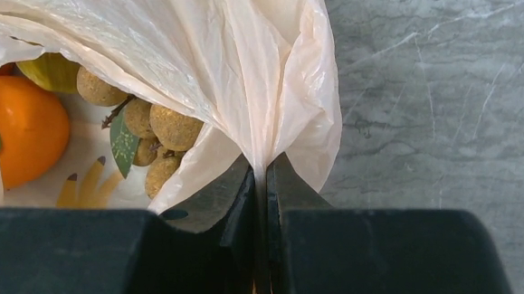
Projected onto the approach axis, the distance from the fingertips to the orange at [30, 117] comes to 61 millimetres.
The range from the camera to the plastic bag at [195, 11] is 158 millimetres.
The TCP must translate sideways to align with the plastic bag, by 32 millimetres to the left.
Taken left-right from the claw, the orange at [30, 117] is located 159 millimetres to the left.
